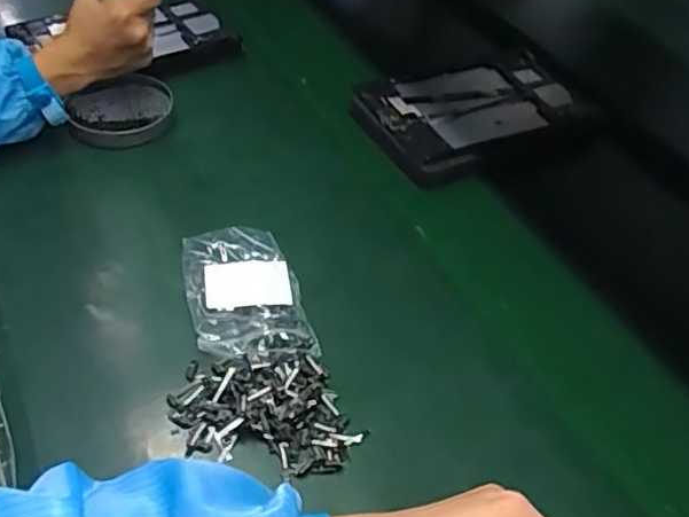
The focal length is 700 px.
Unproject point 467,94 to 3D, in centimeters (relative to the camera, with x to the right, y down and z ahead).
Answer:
(13.8, -18.6, 82.1)

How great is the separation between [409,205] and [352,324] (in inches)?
6.51

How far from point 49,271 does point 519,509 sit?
47.3 cm

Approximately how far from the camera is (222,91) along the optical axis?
822 millimetres

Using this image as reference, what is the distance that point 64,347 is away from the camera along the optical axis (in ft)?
2.175

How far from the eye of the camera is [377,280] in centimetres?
64.2

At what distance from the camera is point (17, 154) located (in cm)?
68.5

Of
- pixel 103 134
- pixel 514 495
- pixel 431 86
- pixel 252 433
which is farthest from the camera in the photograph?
pixel 431 86

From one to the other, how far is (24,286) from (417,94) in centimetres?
47.0

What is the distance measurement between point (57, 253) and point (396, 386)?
34.9 cm

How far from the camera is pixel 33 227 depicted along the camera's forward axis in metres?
0.656

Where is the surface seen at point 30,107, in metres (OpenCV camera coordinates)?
(-0.306, -0.148, 0.669)

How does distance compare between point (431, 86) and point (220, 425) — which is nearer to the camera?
point (220, 425)

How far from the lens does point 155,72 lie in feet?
2.665

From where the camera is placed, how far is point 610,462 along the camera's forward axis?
21.36 inches

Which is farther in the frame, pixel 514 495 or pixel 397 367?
pixel 397 367

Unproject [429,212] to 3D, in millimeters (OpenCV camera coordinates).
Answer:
(83, -45, 705)

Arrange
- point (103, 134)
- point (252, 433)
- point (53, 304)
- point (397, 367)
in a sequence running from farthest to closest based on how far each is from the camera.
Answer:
point (103, 134) > point (53, 304) > point (397, 367) > point (252, 433)

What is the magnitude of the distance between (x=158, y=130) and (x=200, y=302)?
0.250 metres

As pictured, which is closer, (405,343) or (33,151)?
(405,343)

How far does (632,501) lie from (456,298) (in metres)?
0.213

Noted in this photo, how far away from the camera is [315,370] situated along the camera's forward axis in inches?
21.22

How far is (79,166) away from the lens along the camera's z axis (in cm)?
69.5
